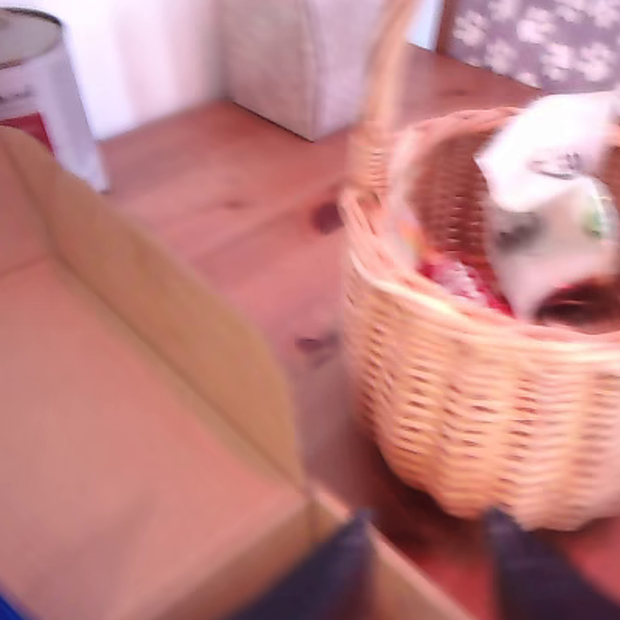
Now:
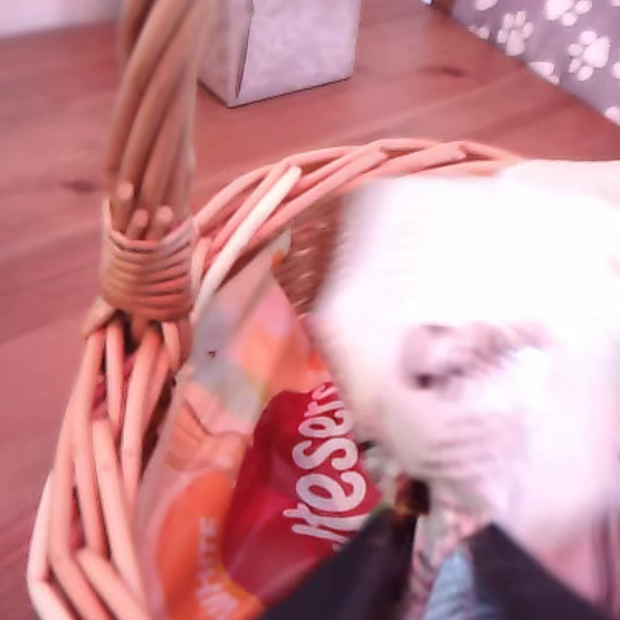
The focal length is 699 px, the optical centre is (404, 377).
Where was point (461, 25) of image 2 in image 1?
[457, 60]
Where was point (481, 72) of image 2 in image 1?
[479, 89]
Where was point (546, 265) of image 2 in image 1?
[559, 139]
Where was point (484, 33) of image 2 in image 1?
[476, 62]
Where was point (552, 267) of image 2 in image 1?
[562, 139]
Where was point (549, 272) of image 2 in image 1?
[561, 141]
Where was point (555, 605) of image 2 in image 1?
on the gripper
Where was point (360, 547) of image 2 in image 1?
on the gripper
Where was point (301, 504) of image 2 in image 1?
hidden
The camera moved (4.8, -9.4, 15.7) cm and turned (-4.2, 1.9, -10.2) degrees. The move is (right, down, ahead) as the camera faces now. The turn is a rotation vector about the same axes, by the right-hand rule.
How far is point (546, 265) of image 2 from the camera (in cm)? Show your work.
Match in image 1: (559, 139)
Lens distortion: small
With the camera's turn undone = (559, 139) rotated by (4.2, -1.9, 10.2) degrees = (584, 113)
Disparity in y = 113 − 265 = -152 px
Pixels from centre = 113 − 377 = -264 px
Depth = (focal length × move down − pixels from centre × move ahead) ÷ disparity = (699 × (-9.4) − (-264) × 15.7) ÷ (-152) = (-6570.6 − (-4144.8)) ÷ (-152) = -2425.8 ÷ (-152) = 16.0 cm
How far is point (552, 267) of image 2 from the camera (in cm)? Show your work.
Match in image 1: (562, 139)
Lens distortion: small
With the camera's turn undone = (562, 139) rotated by (4.2, -1.9, 10.2) degrees = (587, 113)
Disparity in y = 113 − 267 = -154 px
Pixels from centre = 113 − 377 = -264 px
Depth = (focal length × move down − pixels from centre × move ahead) ÷ disparity = (699 × (-9.4) − (-264) × 15.7) ÷ (-154) = (-6570.6 − (-4144.8)) ÷ (-154) = -2425.8 ÷ (-154) = 15.8 cm
